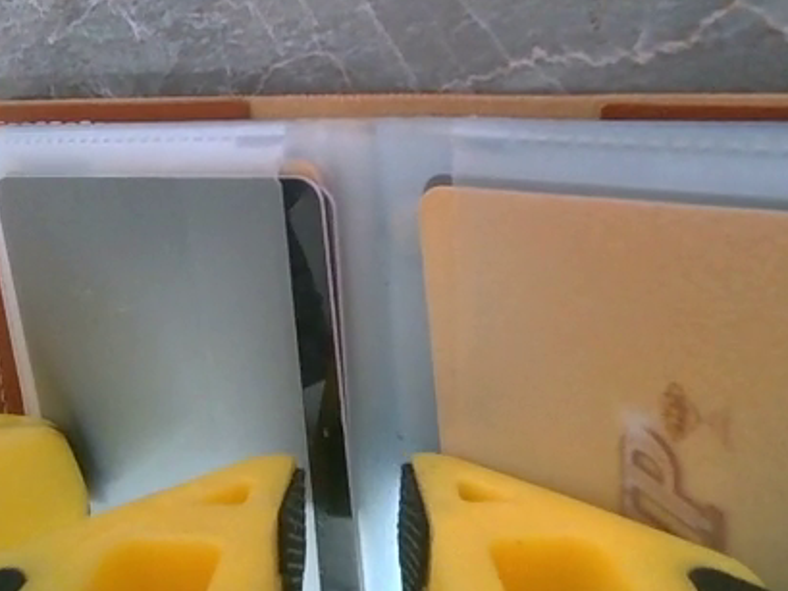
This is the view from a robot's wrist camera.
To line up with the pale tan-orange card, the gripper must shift right.
